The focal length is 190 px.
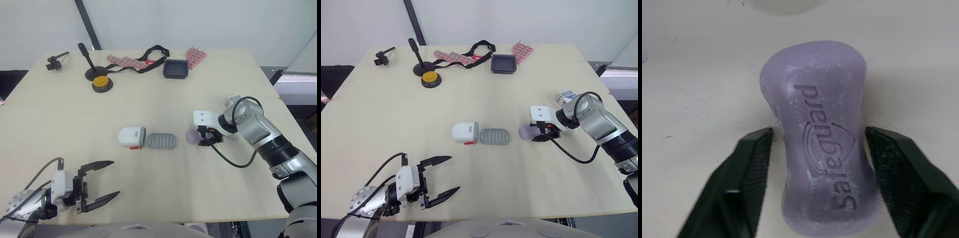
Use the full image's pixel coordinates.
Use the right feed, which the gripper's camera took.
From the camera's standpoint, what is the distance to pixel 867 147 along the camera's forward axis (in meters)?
0.100

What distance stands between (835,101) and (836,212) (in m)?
0.046

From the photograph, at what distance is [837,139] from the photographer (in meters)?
0.082

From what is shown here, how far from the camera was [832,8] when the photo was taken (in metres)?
0.101

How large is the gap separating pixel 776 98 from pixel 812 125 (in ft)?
0.064

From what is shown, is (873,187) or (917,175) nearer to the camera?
(917,175)

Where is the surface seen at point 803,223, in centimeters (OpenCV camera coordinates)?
(0.1, 4.4, 8.1)

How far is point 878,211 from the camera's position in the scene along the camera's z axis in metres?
0.085

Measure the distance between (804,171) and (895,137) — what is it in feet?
0.133

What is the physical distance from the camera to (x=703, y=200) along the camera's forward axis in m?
0.061

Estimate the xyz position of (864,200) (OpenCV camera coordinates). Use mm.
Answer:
(27, 35, 81)

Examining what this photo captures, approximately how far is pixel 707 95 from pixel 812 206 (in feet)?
0.266

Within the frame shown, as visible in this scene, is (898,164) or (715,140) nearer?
(898,164)

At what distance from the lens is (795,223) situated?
0.270 feet

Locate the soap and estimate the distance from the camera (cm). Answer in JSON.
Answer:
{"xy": [818, 139], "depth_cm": 8.2}

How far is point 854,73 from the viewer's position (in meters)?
0.082

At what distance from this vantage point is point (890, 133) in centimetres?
8.6
